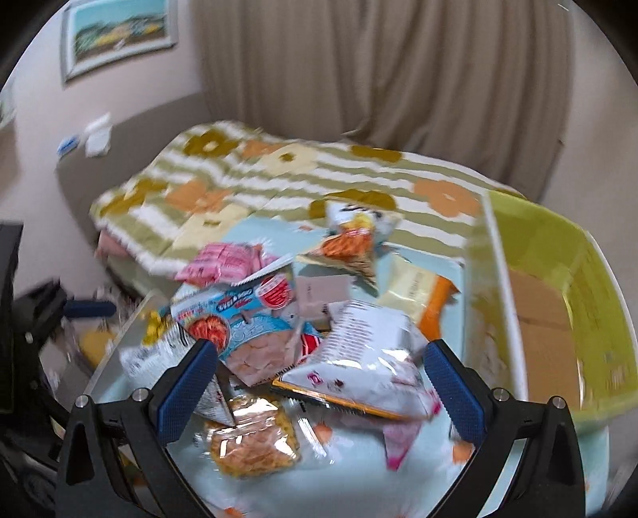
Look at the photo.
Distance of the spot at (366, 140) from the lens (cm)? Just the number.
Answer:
125.8
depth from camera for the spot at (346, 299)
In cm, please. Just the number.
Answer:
28.1
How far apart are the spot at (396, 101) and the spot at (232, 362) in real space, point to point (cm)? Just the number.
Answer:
135.5
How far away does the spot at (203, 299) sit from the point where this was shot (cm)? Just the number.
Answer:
18.9
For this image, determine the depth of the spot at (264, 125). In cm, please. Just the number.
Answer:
144.8
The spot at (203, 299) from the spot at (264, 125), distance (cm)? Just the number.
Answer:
166.0
